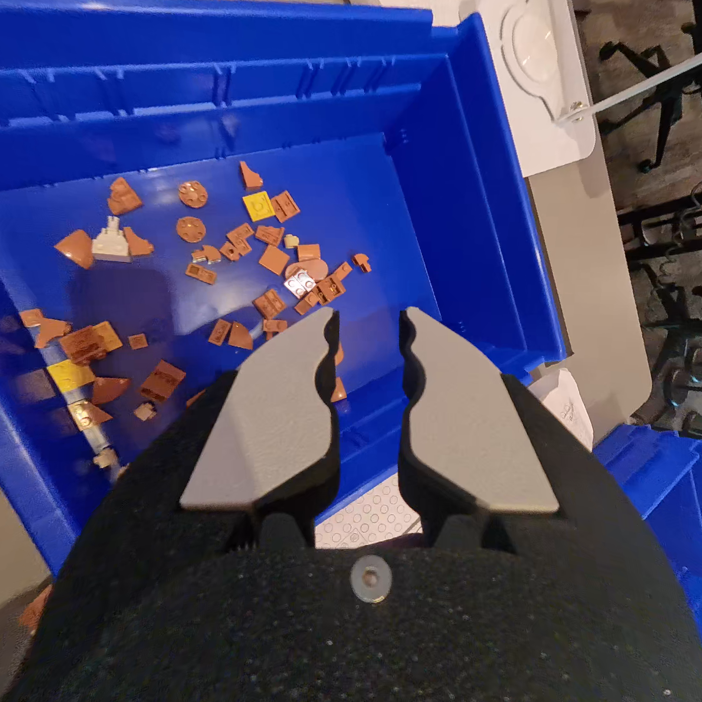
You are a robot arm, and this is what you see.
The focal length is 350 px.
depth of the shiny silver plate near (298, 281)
I'd estimate 245 mm.

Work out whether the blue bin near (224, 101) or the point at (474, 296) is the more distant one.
The point at (474, 296), I'd say.

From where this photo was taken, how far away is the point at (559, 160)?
357 mm from the camera.

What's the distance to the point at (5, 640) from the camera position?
202 mm, roughly.

